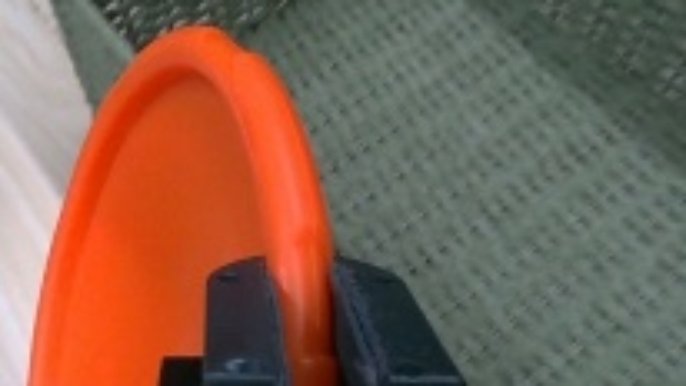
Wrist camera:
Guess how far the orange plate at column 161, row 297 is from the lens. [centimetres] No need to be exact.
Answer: Depth: 21 cm.
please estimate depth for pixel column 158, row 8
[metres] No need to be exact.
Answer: Its depth is about 0.39 m.
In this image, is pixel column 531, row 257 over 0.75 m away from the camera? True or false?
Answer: false
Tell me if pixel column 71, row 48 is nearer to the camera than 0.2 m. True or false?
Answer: false
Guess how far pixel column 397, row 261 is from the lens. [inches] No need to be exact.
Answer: I'd estimate 15 in.
